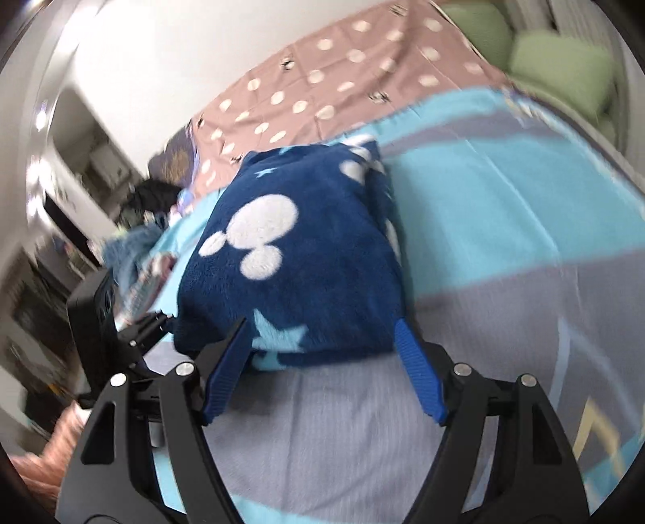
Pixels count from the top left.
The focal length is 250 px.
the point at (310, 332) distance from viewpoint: 150mm
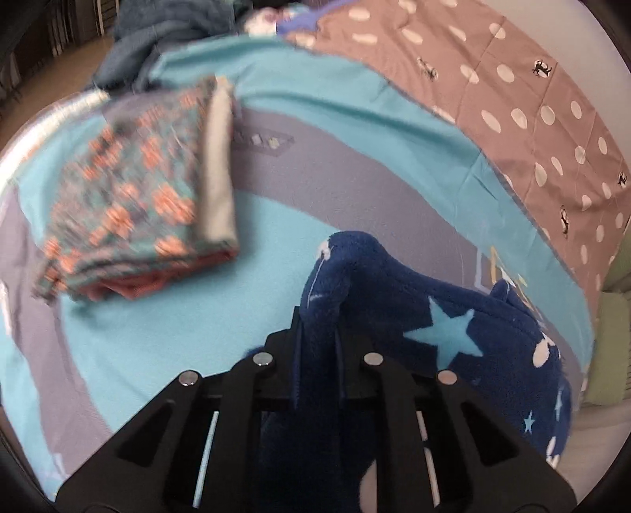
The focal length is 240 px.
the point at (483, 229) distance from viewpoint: 375mm
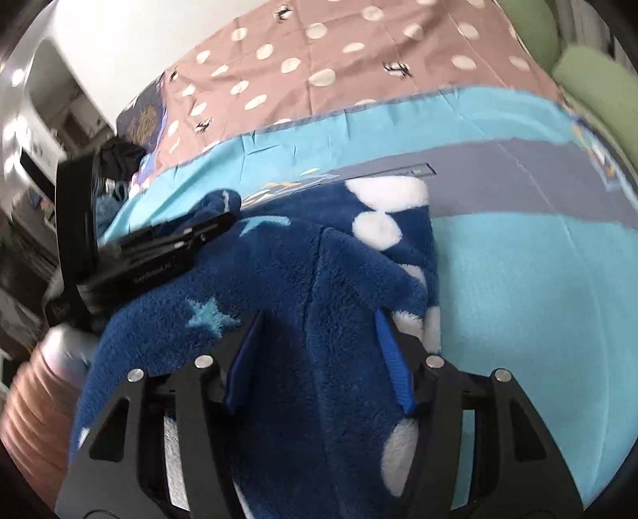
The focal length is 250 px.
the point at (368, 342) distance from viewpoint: 96mm
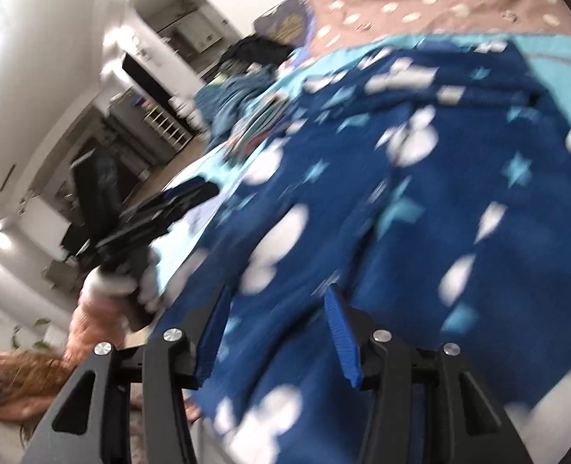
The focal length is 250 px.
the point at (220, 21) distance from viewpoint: 2667mm
